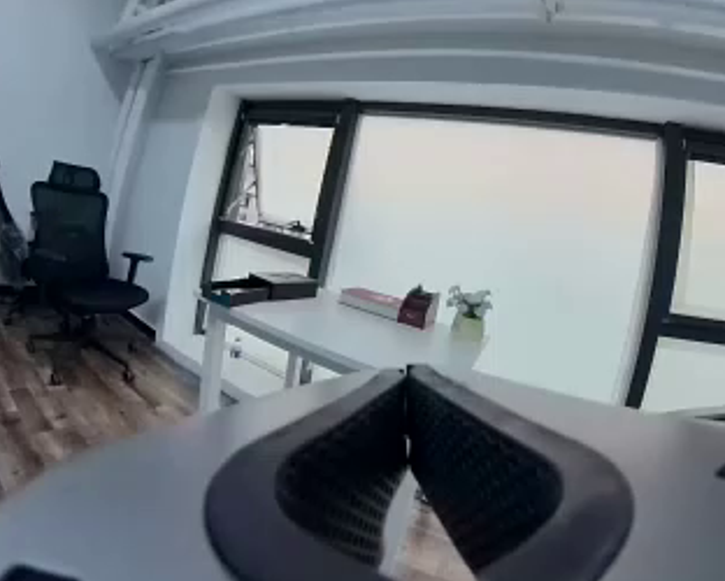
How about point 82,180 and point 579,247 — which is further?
point 82,180

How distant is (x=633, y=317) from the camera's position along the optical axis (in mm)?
1323

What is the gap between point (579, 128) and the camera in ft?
4.275

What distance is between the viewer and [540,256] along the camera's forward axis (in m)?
1.488

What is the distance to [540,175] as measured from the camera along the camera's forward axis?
1444 mm

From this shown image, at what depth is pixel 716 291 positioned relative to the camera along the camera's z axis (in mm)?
1108

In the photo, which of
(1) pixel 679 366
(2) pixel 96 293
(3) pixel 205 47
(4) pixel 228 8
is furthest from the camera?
(3) pixel 205 47

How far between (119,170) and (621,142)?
310.2 centimetres

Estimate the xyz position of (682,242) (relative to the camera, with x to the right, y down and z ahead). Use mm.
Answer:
(1361, -127, 1156)

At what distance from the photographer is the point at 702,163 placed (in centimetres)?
105.6

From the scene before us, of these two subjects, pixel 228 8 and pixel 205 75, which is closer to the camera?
pixel 228 8

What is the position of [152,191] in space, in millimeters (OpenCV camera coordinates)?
(-1520, -635, 2277)

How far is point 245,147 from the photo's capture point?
7.498ft

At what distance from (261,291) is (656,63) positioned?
173.1cm

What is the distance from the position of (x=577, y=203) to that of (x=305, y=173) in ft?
5.383

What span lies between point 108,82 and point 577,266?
11.119ft

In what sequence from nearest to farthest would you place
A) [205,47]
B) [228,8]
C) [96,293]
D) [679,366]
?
[679,366], [228,8], [96,293], [205,47]

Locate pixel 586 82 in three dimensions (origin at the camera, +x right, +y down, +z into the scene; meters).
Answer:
(0.873, -0.770, 1.028)

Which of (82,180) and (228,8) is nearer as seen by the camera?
(228,8)

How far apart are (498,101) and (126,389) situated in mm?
2374

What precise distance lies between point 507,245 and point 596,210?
441 mm

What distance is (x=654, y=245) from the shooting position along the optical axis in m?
1.223

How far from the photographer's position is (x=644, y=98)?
94.6 cm
